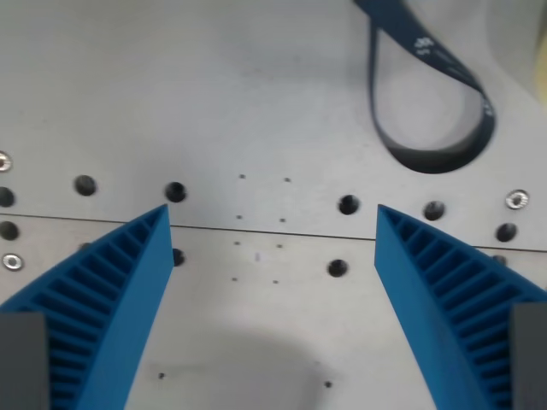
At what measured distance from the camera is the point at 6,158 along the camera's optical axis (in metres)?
0.41

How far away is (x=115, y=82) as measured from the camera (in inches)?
14.91

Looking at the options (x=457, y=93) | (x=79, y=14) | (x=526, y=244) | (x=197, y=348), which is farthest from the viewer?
(x=197, y=348)

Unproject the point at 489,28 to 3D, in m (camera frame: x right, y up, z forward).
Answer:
(0.150, 0.128, 0.367)

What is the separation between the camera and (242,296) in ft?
1.52

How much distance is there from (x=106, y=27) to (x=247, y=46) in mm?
98

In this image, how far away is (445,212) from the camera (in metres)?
0.43

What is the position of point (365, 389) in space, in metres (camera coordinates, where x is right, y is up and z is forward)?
(0.088, -0.177, 0.513)

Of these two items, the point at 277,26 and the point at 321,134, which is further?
the point at 321,134

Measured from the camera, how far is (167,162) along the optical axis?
16.02 inches

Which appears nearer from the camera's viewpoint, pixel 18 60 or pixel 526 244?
pixel 18 60

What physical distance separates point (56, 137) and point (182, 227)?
0.388 feet

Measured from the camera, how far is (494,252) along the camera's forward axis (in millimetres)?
449

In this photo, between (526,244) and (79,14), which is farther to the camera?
(526,244)

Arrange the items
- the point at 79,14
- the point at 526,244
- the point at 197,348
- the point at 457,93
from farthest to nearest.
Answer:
the point at 197,348 > the point at 526,244 > the point at 457,93 > the point at 79,14

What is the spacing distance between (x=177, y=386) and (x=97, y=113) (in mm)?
277

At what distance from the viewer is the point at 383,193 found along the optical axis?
0.42 m

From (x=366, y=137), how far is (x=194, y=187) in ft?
0.47

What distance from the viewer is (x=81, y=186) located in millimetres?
416

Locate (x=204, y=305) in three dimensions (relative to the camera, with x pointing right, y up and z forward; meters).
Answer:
(-0.065, -0.086, 0.467)

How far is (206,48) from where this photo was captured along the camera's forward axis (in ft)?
1.21

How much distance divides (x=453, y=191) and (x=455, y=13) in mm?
137

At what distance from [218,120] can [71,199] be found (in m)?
0.14
